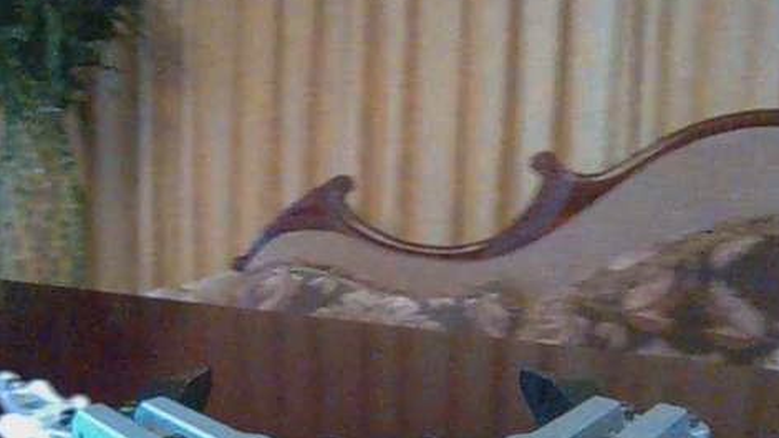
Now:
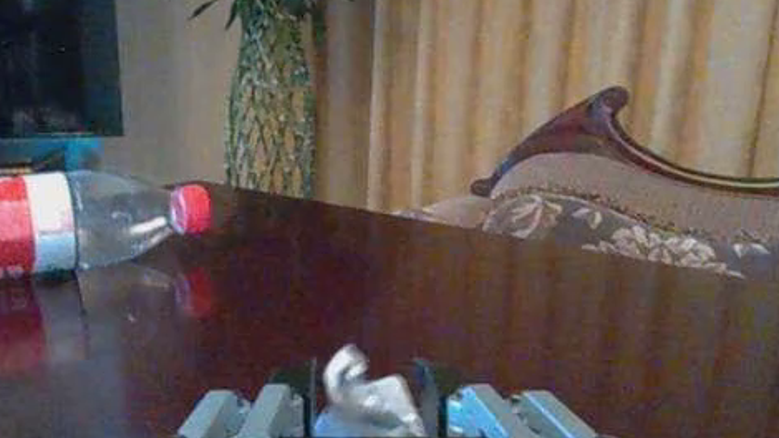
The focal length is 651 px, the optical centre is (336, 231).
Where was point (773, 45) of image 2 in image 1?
[462, 141]
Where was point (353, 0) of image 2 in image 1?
[118, 95]
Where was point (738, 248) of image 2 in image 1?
[433, 301]
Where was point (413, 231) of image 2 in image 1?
[127, 304]
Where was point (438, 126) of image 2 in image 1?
[205, 209]
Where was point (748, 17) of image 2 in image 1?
[443, 119]
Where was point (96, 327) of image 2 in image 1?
out of view
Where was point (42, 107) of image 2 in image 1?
out of view
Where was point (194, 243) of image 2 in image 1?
out of view
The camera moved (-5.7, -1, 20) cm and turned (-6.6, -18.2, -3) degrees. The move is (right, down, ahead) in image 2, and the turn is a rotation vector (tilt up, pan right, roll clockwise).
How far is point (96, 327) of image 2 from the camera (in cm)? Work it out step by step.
Same point in image 1: out of view, so can't triangulate
Depth by eye ≈ 33.0 cm
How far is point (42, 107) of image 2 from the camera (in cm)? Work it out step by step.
Same point in image 1: out of view, so can't triangulate
Depth by eye ≈ 218.0 cm
